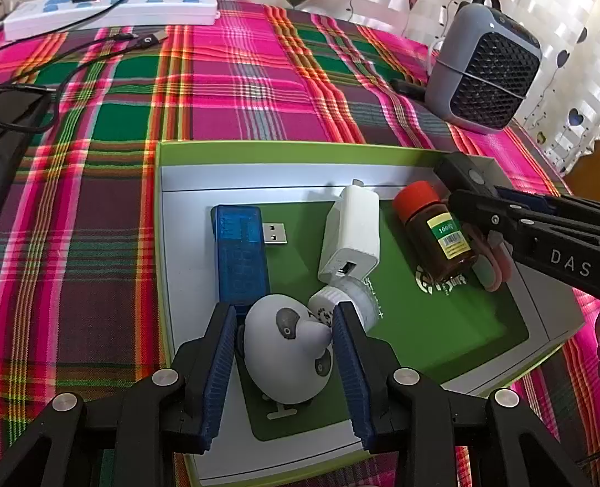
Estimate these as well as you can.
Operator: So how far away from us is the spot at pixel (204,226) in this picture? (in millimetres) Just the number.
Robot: 166
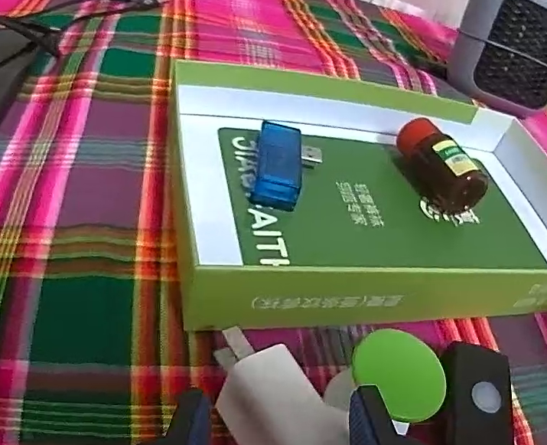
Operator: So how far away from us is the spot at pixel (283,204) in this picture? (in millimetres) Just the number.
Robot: 217
